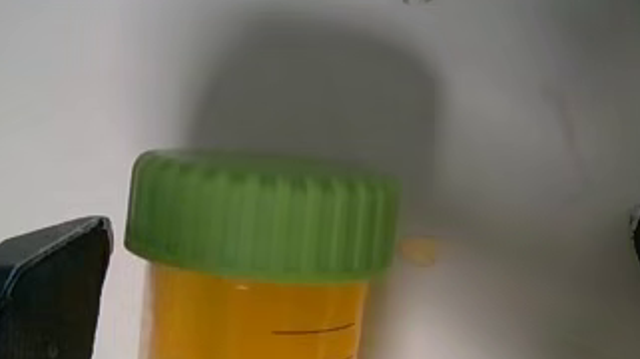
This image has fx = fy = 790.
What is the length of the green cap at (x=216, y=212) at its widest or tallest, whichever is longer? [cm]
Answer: 3.2
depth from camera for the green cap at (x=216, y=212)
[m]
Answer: 0.092
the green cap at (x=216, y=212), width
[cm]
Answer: 1.5
